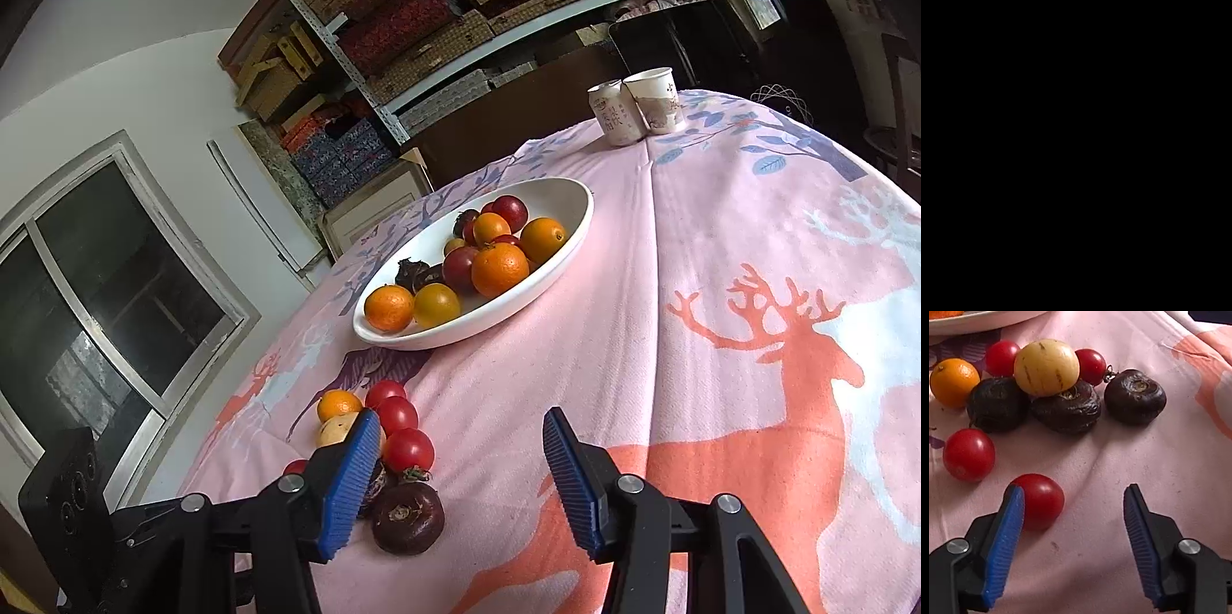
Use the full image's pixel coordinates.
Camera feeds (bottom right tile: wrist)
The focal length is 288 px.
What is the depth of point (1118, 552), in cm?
13.0
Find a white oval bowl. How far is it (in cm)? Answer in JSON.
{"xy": [937, 323], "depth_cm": 21.9}
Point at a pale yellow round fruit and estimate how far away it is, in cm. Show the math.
Location: (1046, 366)
Opposite edges: (1013, 376), (1078, 359)
Size in pixels = √((1078 - 1013)² + (376 - 359)²) = 67 px
Physical size ≈ 4.0 cm
Distance = focal length × physical size / size in pixels = 288 × 4.0 / 67 = 17.2 cm
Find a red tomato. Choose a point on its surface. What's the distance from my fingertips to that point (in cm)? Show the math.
Where the fingertips would meet: at (1072, 496), depth ≈ 13.1 cm
Red tomato: at (1039, 500), depth ≈ 13.3 cm
Forward = object depth - fingertip depth = 13.3 - 13.1 = 0.2 cm
Right of the fingertips ≈ -1.6 cm
Down from the fingertips ≈ 0.3 cm
Total distance = √(forward² + right² + down²) = √(0.2² + (-1.6)² + 0.3²) = 1.6 cm
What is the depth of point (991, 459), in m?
0.158
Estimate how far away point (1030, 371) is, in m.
0.164
